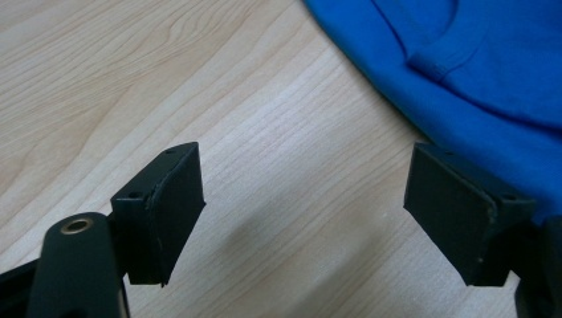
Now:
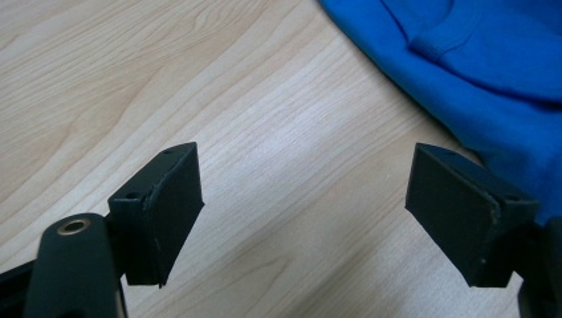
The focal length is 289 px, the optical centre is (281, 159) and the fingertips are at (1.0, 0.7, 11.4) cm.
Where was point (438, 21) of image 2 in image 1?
[440, 33]
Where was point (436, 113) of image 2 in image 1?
[440, 143]
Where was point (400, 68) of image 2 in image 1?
[399, 88]
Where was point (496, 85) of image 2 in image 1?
[509, 111]
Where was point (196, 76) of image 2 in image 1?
[170, 96]
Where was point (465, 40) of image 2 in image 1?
[472, 55]
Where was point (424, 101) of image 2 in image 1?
[426, 127]
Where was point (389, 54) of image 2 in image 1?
[385, 72]
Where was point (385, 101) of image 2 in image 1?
[380, 125]
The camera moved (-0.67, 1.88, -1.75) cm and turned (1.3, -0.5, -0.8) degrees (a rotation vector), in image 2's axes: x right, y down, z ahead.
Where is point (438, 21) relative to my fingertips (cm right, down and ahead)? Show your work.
Same point in image 1: (440, 33)
Lens distortion: small
Without the rotation = (440, 33) rotated by (-1.3, 0.5, 0.8) degrees = (443, 42)
Shift in y = 42 - 21 = 21 px
Pixels from centre = 42 - 159 = -117 px
Depth = (focal length * move down - pixels from centre * move ahead) / shift = (289 * 1.88 - (-117) * (-1.75)) / 21 = (543.32 - 204.75) / 21 = 338.57 / 21 = 16.1 cm
Right of the camera = (x - centre x) * depth / focal length = (438 - 281) * 16.1 / 289 = 8.7 cm
Down from the camera = (y - centre y) * depth / focal length = (21 - 159) * 16.1 / 289 = -7.7 cm
Offset = (right, down, depth) - fingertips = (8.7, -7.7, 16.1) - (1.0, 0.7, 11.4) = (7.7, -8.4, 4.7) cm
Between the fingers? no
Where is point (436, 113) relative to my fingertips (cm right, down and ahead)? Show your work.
Same point in image 1: (440, 143)
Lens distortion: small
Without the rotation = (440, 143) rotated by (-1.3, 0.5, 0.8) degrees = (443, 152)
Shift in y = 152 - 113 = 39 px
Pixels from centre = 152 - 159 = -7 px
Depth = (focal length * move down - pixels from centre * move ahead) / shift = (289 * 1.88 - (-7) * (-1.75)) / 39 = (543.32 - 12.25) / 39 = 531.07 / 39 = 13.6 cm
Right of the camera = (x - centre x) * depth / focal length = (436 - 281) * 13.6 / 289 = 7.3 cm
Down from the camera = (y - centre y) * depth / focal length = (113 - 159) * 13.6 / 289 = -2.2 cm
Offset = (right, down, depth) - fingertips = (7.3, -2.2, 13.6) - (1.0, 0.7, 11.4) = (6.3, -2.9, 2.2) cm
Between the fingers? no
